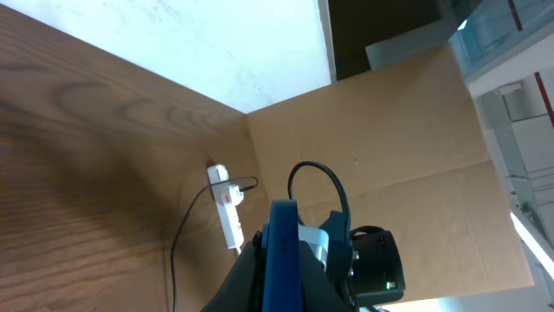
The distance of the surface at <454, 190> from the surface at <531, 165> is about 225 centimetres.
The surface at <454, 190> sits 91 centimetres from the camera.
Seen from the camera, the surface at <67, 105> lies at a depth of 37 centimetres.
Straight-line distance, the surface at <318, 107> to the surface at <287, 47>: 43 centimetres.
